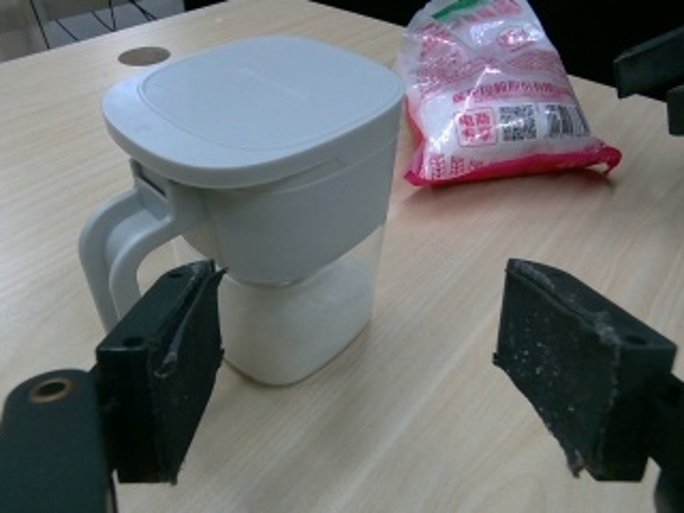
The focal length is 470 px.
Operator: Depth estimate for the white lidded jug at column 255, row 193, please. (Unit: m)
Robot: The white lidded jug at column 255, row 193 has a depth from the camera of 0.124 m.
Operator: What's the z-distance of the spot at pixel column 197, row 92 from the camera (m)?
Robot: The estimated depth of the spot at pixel column 197, row 92 from the camera is 0.140 m.
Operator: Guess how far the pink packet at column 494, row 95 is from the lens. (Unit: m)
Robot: Looking through the camera, the pink packet at column 494, row 95 is about 0.289 m away.
